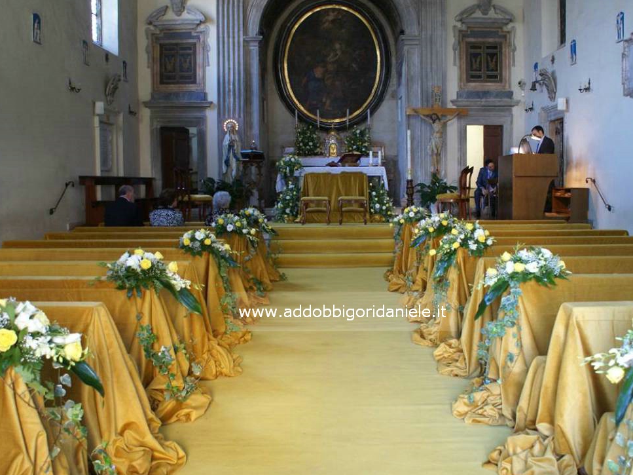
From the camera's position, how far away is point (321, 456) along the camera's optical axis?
119 inches

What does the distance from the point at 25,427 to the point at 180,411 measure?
1.20 meters

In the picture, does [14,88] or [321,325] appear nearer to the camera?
[321,325]

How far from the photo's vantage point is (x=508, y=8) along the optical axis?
1348 centimetres

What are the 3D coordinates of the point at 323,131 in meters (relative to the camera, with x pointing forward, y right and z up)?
(15.13, 0.17, 2.52)

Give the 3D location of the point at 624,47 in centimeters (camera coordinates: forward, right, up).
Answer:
(889, 438, 270)

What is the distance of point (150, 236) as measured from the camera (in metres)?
6.32

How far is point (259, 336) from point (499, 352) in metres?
2.25

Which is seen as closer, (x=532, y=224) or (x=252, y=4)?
(x=532, y=224)

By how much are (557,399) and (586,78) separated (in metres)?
8.88

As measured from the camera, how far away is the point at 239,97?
43.9 feet

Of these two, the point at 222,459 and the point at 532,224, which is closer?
the point at 222,459

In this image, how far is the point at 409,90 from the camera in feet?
44.5

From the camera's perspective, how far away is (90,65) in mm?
11111

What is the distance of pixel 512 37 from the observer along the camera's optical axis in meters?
13.5

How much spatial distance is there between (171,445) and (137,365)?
0.70 metres

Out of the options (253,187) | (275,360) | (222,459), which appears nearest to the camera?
(222,459)

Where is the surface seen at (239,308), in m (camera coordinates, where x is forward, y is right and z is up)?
(5.85, -0.70, -0.64)

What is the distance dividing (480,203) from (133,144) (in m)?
7.23

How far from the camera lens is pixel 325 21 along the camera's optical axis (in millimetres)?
15126

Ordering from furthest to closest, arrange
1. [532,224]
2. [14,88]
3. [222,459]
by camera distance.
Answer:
[14,88] → [532,224] → [222,459]

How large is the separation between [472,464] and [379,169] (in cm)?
929

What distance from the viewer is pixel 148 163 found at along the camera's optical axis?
1379cm
